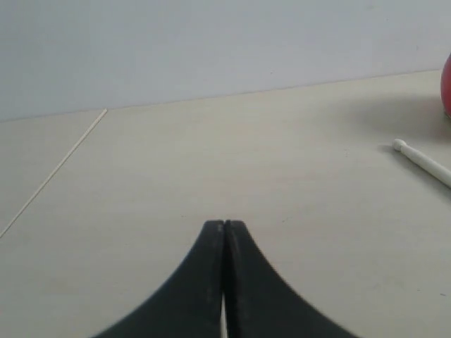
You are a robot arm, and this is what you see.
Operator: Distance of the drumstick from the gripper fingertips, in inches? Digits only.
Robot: 14.5
